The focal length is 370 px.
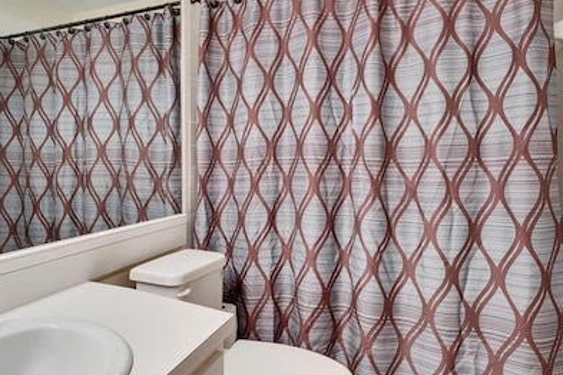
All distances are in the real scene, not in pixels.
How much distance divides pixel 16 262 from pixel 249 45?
1.27m

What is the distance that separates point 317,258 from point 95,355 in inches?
40.7

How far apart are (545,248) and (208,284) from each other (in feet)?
3.83

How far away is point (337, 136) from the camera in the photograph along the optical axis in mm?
1608

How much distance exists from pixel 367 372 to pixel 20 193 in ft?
4.72

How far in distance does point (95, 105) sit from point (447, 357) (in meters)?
1.61

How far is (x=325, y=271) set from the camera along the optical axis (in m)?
1.61

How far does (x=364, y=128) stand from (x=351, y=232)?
425mm

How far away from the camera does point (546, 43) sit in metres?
1.40

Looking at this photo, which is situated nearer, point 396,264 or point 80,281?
point 80,281

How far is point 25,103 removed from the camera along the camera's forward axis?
97cm

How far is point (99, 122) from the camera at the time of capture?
1.28 metres

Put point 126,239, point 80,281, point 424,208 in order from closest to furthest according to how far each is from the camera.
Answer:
point 80,281 < point 126,239 < point 424,208

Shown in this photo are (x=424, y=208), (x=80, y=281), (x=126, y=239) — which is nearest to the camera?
(x=80, y=281)

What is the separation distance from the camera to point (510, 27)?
1421mm

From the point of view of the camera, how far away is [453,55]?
146cm

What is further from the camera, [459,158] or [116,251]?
[459,158]

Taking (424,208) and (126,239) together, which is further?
(424,208)

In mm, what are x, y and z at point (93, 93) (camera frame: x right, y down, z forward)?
(-706, -352, 1249)

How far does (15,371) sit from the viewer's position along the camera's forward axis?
710 millimetres

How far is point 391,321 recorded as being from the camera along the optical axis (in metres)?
1.58

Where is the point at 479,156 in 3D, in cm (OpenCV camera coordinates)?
(70, -12, 147)

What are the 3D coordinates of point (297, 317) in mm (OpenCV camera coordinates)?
(48, 559, 1673)
